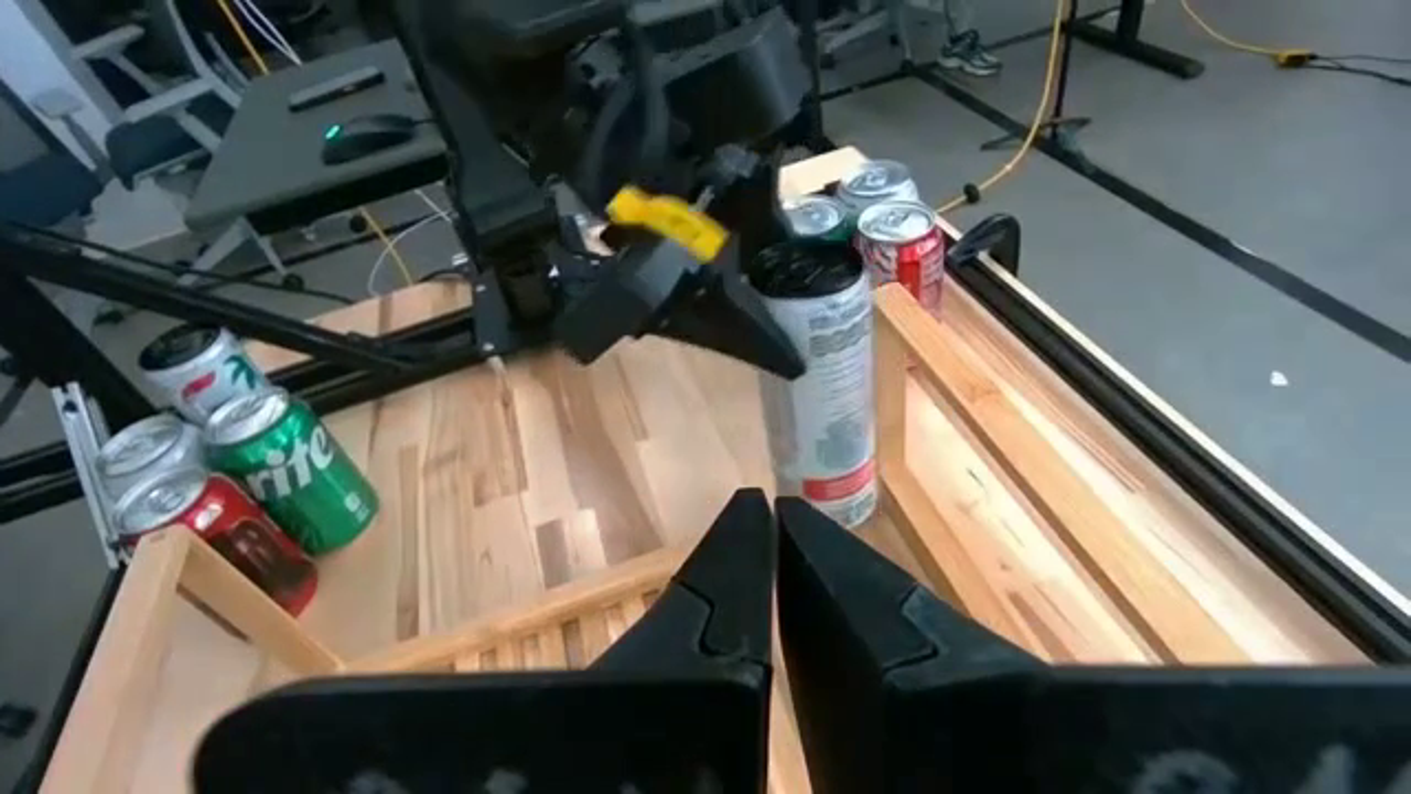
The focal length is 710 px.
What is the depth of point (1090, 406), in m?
0.516
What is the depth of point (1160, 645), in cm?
23.0
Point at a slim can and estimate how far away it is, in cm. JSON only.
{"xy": [805, 276], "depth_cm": 32.4}
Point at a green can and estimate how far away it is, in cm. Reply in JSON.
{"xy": [272, 448], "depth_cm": 46.5}
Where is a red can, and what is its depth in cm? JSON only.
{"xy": [898, 223], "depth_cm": 50.6}
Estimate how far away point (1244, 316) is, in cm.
170.3
